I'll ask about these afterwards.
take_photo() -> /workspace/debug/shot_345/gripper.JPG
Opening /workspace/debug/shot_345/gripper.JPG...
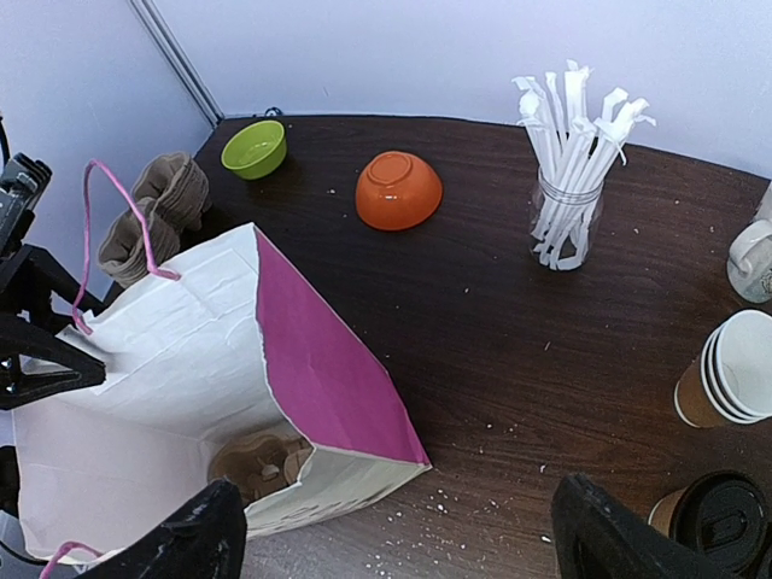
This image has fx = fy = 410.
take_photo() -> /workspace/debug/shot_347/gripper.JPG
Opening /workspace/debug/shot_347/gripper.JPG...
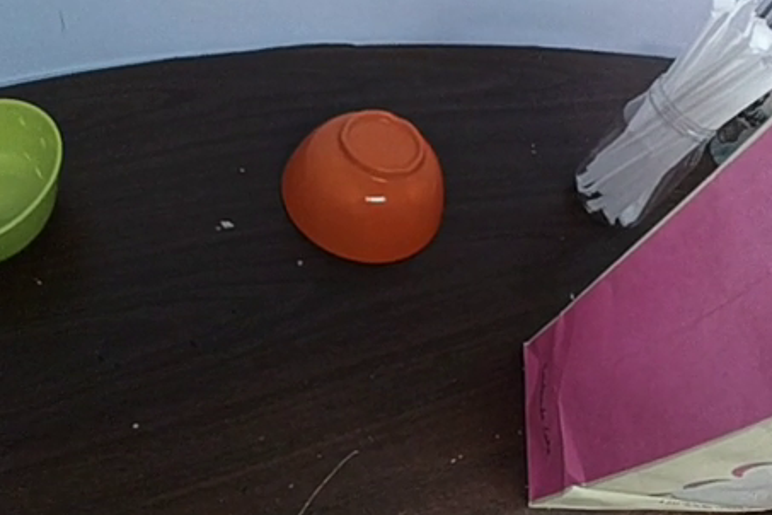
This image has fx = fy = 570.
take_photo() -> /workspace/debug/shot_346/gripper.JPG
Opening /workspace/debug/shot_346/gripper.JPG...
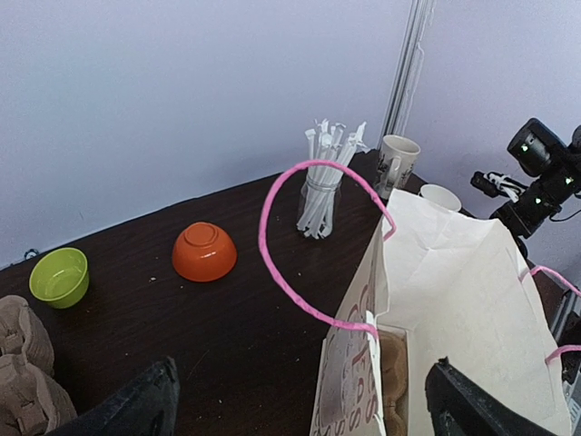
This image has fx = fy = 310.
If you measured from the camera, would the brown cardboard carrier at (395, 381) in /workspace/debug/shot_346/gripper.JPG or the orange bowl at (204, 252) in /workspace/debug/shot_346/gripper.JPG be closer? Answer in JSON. {"answer": "brown cardboard carrier"}
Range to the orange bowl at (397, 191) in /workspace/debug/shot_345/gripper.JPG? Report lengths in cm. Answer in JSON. {"answer_cm": 48.5}
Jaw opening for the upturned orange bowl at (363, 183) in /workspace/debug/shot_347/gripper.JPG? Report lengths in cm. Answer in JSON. {"answer_cm": 10.9}
